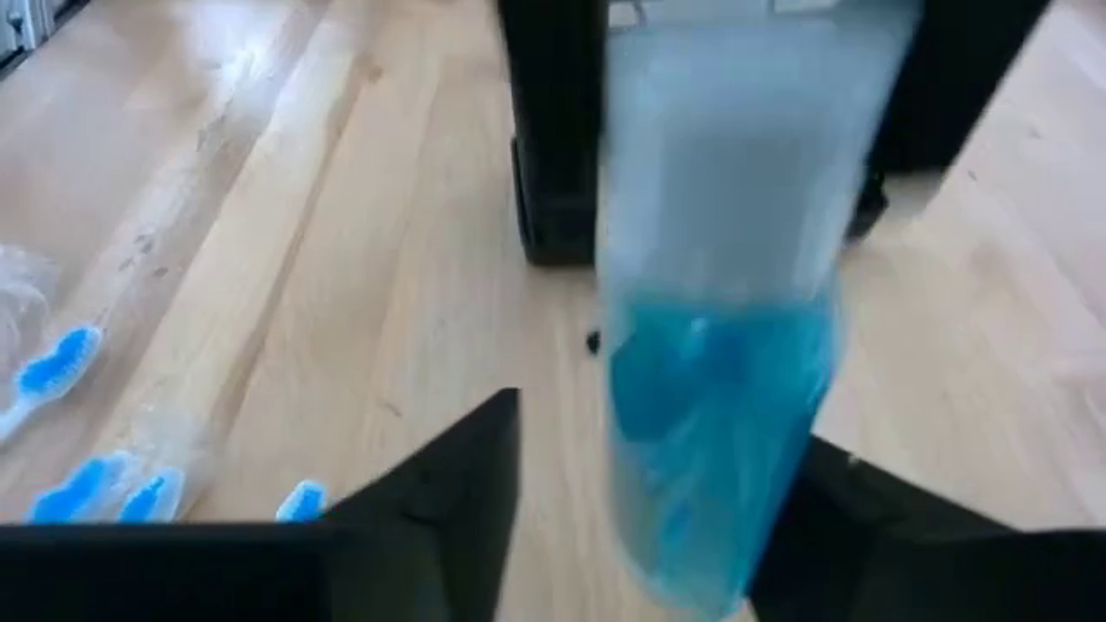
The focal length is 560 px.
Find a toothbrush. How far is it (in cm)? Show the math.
Position in the image: (52, 372)
Edge pixels: (31, 363), (59, 398)
Apparent span = √((59 - 31)² + (398 - 363)²) = 45 px
Physical span ≈ 1.5 cm
Distance from the camera = focal length · physical span / apparent span = 560 · 1.5 / 45 = 18.7 cm
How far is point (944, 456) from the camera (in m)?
0.183
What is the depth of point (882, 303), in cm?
22.1
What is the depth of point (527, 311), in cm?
22.5
